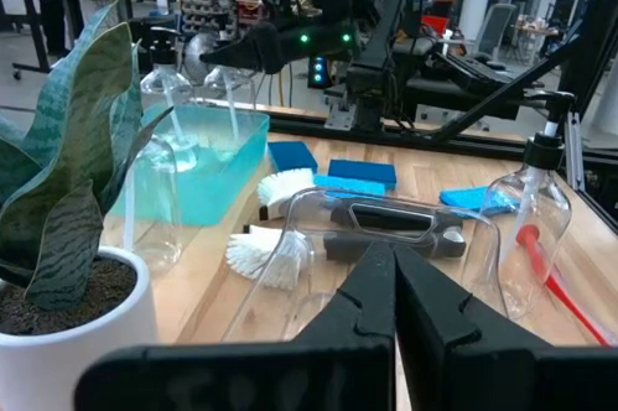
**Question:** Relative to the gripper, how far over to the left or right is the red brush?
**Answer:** 14 cm right

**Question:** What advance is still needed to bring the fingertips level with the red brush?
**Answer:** about 23 cm

